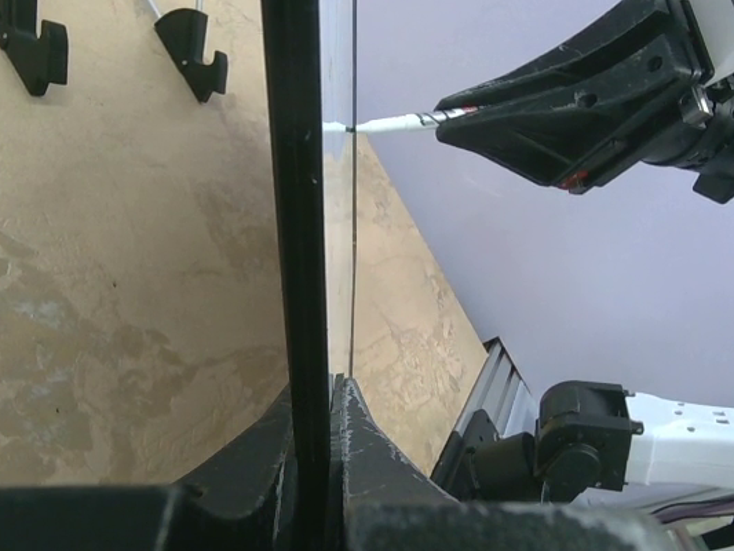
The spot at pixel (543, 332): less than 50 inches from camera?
yes
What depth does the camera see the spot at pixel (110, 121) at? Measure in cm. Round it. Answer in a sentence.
From the lens, the spot at pixel (110, 121) is about 34 centimeters away.
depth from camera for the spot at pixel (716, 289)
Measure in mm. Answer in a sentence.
The depth of the spot at pixel (716, 289) is 656 millimeters.
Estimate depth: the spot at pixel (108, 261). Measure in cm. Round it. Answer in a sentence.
Seen from the camera, the spot at pixel (108, 261) lies at a depth of 29 centimeters.
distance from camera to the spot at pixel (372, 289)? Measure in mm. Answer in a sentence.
The distance from the camera to the spot at pixel (372, 289) is 534 millimeters.
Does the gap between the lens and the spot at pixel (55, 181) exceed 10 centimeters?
yes
